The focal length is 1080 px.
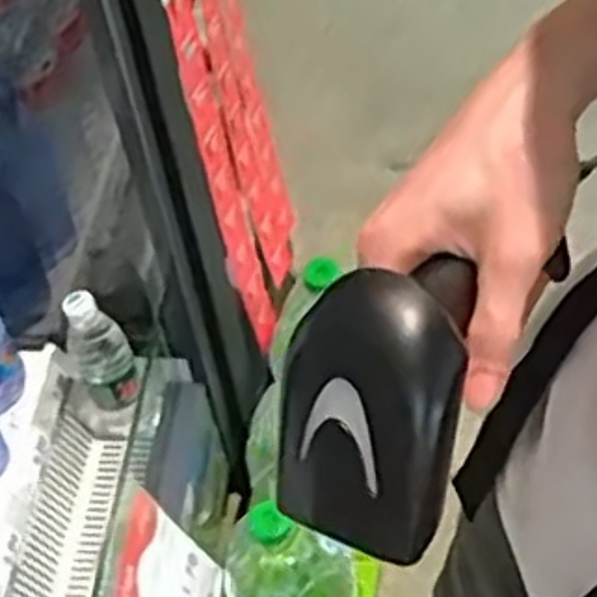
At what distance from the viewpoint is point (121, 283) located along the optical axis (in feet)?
4.183

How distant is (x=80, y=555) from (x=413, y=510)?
0.889 metres

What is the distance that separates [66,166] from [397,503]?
3.541 ft

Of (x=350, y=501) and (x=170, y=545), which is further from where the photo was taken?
(x=170, y=545)

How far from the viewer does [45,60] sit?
1313mm

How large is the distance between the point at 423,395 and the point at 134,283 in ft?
3.109

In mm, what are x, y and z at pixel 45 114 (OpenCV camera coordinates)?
(-302, -219, 1333)

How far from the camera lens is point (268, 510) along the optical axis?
1164 millimetres

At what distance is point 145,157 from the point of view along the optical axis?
1.154m

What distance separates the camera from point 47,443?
48.55 inches

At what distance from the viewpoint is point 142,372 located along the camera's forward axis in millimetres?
1252

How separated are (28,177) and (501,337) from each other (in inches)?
39.60

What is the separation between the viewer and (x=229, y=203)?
4.543 feet

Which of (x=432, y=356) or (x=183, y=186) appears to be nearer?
(x=432, y=356)

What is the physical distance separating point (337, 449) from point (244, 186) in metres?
1.087

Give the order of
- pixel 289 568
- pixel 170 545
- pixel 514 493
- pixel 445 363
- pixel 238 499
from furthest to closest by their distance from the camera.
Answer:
1. pixel 238 499
2. pixel 289 568
3. pixel 170 545
4. pixel 514 493
5. pixel 445 363

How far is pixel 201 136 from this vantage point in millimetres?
1277

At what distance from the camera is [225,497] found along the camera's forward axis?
1527 mm

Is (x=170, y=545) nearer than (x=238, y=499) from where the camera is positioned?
Yes

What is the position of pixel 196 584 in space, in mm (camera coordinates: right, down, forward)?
(-115, 322, 1200)

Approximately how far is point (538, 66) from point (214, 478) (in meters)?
1.129

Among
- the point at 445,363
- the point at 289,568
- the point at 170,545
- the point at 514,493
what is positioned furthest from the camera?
the point at 289,568

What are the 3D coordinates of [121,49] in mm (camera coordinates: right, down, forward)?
(-163, -230, 1035)
